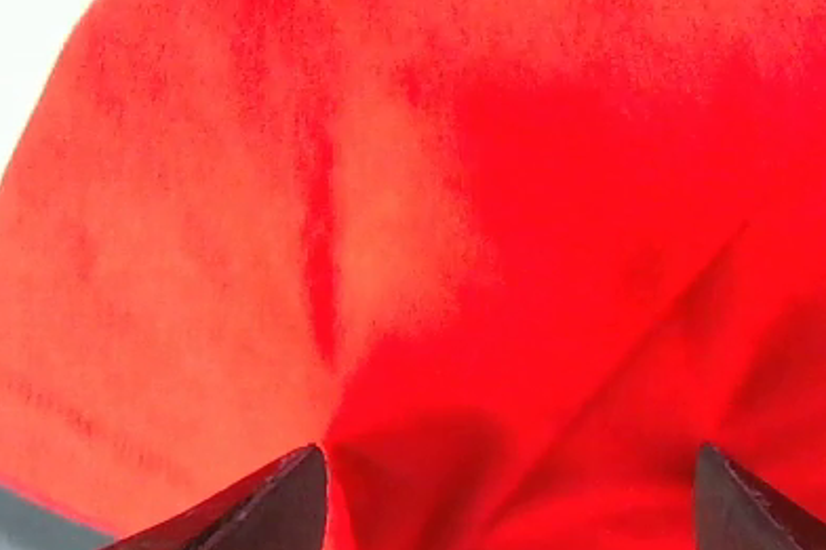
[request] how far to the red cloth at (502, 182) from the fingertips
Use m.
[reply] 0.051
